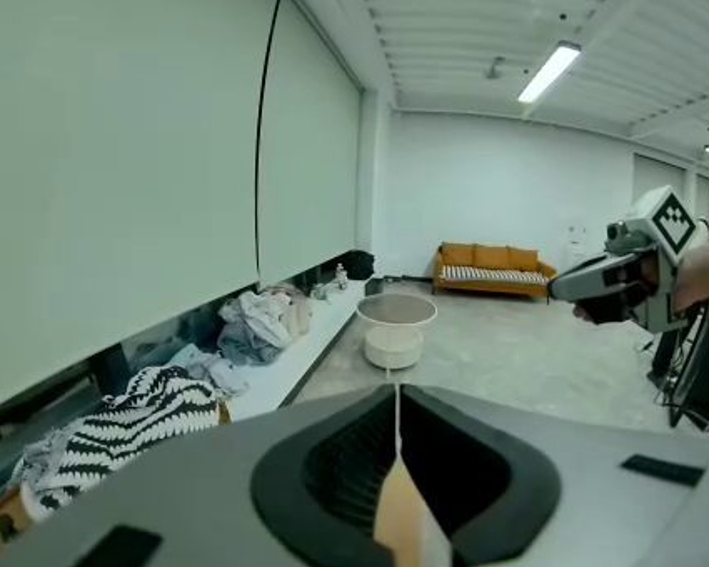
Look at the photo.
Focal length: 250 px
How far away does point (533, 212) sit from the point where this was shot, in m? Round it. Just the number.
3.25
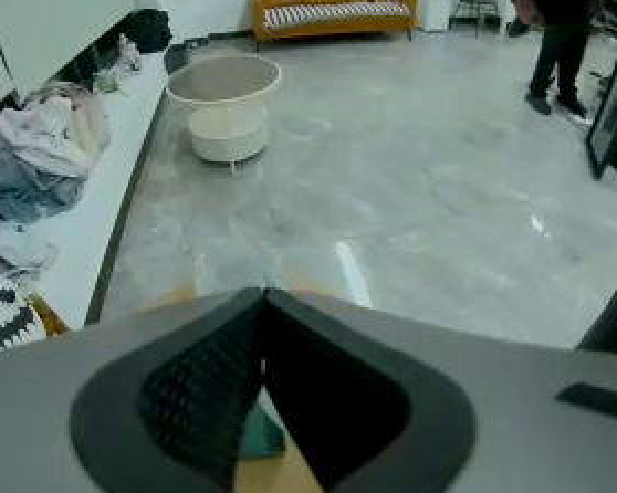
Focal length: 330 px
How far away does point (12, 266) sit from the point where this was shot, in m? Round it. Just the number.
0.73
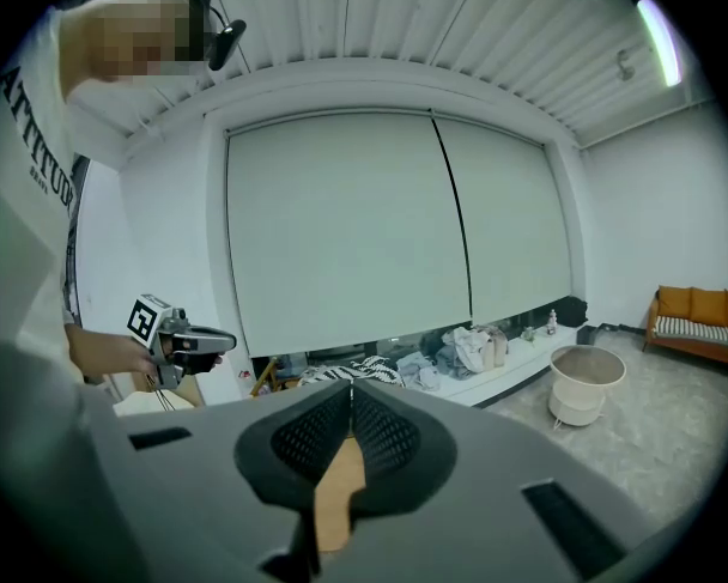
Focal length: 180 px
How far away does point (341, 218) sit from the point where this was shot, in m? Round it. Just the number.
1.18
